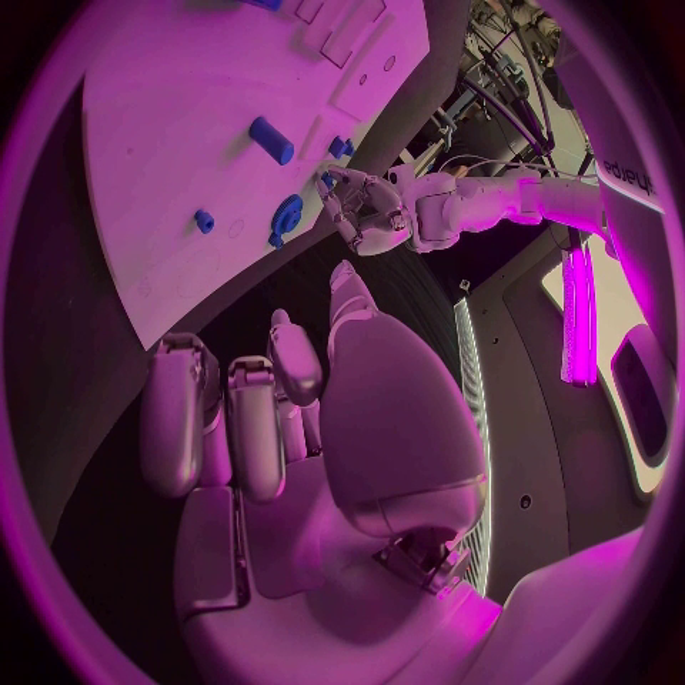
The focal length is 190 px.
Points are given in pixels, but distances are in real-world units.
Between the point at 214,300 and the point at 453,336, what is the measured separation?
9.739 feet

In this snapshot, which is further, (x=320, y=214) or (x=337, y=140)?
(x=320, y=214)

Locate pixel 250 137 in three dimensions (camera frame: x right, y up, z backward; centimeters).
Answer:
(-7.1, 13.4, -11.4)

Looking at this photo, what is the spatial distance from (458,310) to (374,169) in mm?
3203

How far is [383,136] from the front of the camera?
1.141 ft

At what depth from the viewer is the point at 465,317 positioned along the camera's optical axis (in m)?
2.784

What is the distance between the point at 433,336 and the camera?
6.579 ft

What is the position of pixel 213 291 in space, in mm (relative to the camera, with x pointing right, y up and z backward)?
(-186, 60, -251)

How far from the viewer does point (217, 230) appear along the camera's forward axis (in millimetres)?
168

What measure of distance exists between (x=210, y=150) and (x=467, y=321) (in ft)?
11.319

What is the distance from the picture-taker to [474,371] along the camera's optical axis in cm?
219.3

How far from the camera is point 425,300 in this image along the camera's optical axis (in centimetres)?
219.6

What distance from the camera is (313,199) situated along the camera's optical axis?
1.073 feet

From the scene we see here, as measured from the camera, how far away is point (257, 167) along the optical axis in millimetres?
151

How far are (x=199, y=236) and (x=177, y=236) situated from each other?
0.028m

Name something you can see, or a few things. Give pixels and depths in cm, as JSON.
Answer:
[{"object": "cylinder", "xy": [273, 139], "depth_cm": 10.6}, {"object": "small peg", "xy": [204, 220], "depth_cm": 12.2}]

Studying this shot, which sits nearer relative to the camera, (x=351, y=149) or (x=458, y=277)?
(x=351, y=149)

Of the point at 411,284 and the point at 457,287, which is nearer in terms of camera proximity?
the point at 411,284
